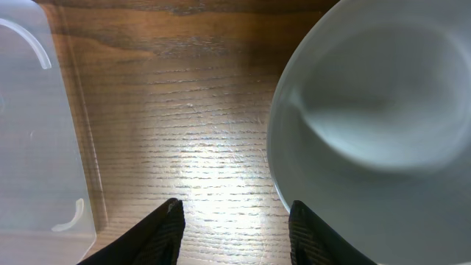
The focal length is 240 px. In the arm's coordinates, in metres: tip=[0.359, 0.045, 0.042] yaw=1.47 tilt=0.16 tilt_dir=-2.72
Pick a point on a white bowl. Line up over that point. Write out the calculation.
White bowl: at (370, 127)
Going straight down, the gripper lands at: (240, 163)
Error right in the image ≈ 0.071 m
Error up in the image ≈ 0.025 m
Image right, in the arm's axes = (cos(yaw), sin(yaw)) = (cos(1.47), sin(1.47)) = (0.101, 0.995)
Image up, in the arm's axes = (-sin(yaw), cos(yaw)) = (-0.995, 0.101)
Move = error right × image right + error up × image up = 0.071 × (0.101, 0.995) + 0.025 × (-0.995, 0.101) = (-0.018, 0.073) m
New position = tip + move = (0.359, 0.045) + (-0.018, 0.073) = (0.341, 0.118) m
Distance to move = √((-0.018)² + 0.073²) = 0.075 m
Lined up to begin with (within 0.02 m)? 0.075 ≥ 0.02, so no
